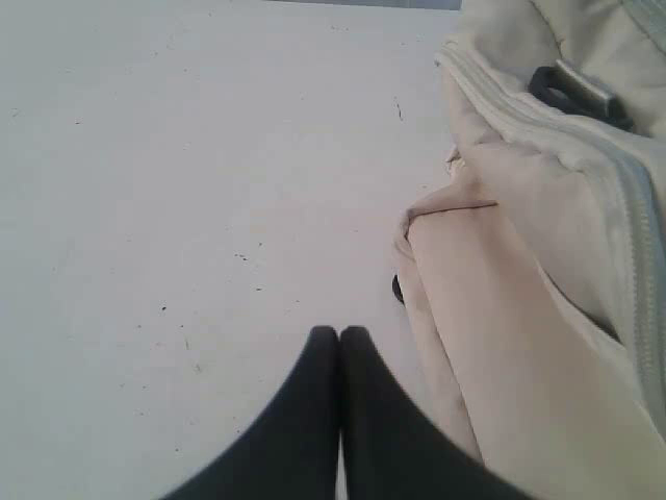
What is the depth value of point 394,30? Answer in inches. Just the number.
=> 24.0
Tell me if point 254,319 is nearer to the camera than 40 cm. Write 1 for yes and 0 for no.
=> 1
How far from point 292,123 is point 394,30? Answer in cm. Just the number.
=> 23.8
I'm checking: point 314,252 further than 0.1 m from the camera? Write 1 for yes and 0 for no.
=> 1
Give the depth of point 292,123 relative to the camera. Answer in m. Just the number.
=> 0.452
